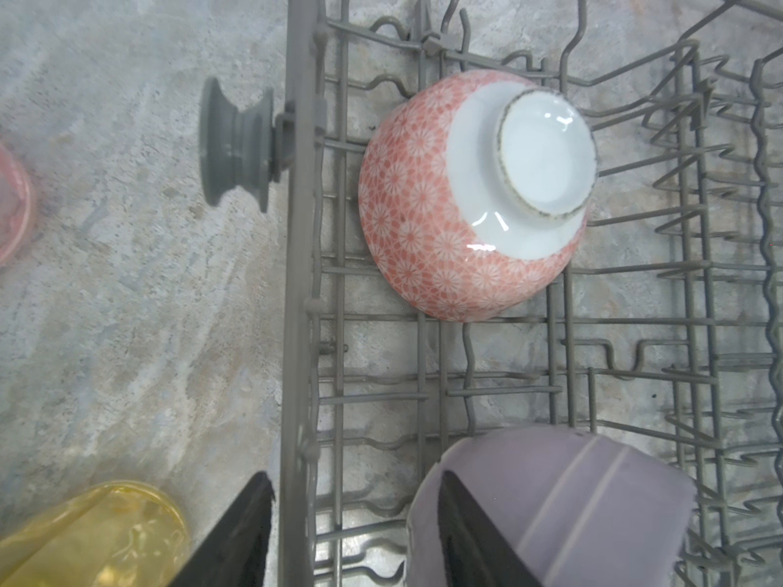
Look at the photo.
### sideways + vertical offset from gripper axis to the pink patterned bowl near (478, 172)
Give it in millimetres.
Right 48 millimetres / up 73 millimetres.

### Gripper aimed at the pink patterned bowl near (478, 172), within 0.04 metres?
No.

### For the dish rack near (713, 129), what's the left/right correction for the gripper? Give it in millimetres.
Right 270 millimetres.

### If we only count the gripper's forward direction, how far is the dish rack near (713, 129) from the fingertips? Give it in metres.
Approx. 0.208 metres.

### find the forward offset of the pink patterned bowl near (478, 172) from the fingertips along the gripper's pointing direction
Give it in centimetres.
Approx. 7.0 centimetres.

